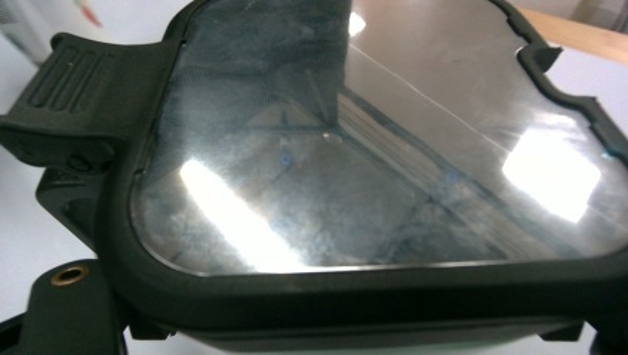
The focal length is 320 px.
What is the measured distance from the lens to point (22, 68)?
0.870 feet

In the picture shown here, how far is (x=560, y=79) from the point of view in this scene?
0.215 m

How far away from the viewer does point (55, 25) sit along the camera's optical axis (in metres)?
0.176

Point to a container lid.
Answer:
(371, 139)

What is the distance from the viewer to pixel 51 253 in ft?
0.539

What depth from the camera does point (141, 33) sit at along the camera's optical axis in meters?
0.289

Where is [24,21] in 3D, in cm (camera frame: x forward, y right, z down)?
(16.9, -15.2, -8.2)

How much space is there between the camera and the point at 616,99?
0.658 feet

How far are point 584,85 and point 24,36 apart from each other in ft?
1.110

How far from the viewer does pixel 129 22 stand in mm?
303

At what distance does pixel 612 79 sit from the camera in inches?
8.34

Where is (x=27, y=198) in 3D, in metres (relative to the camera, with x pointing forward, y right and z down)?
(0.186, -0.167, 0.013)
